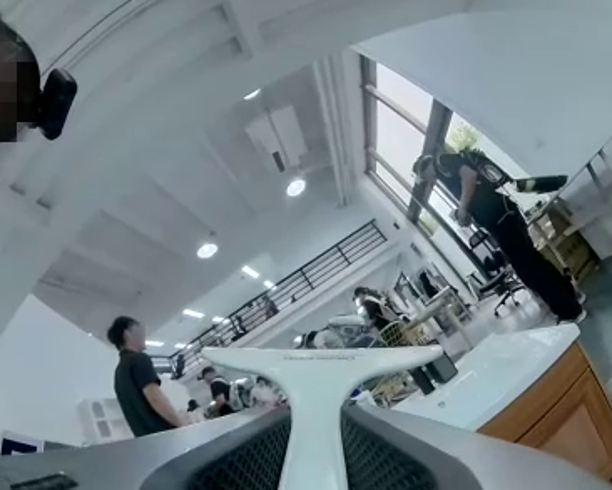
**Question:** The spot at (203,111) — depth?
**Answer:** Somewhere near 149.9 cm.

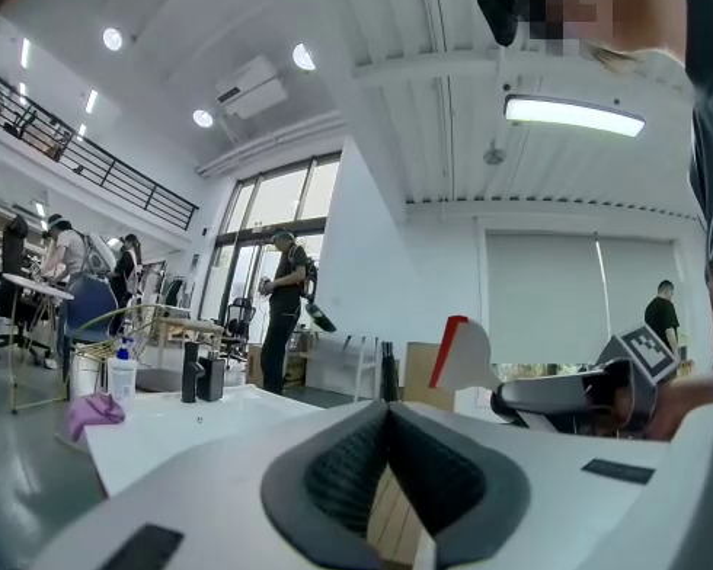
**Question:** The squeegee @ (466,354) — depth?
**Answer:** Somewhere near 16.9 cm.

